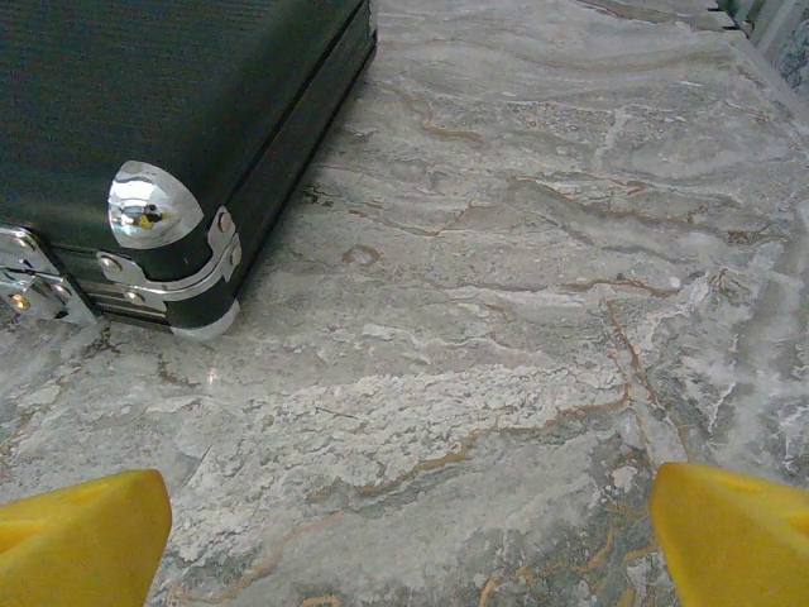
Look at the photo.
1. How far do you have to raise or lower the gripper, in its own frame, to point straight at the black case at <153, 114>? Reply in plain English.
For the arm to point straight at the black case at <153, 114>, its up/down shift in the end effector's frame is 6.2 centimeters up.
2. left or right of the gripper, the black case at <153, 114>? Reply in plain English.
From the hand's current position, the black case at <153, 114> is to the left.
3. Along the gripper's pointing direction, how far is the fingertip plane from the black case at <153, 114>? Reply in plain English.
Along the tool axis, the black case at <153, 114> sits beyond the tool tip by 7.4 centimeters.
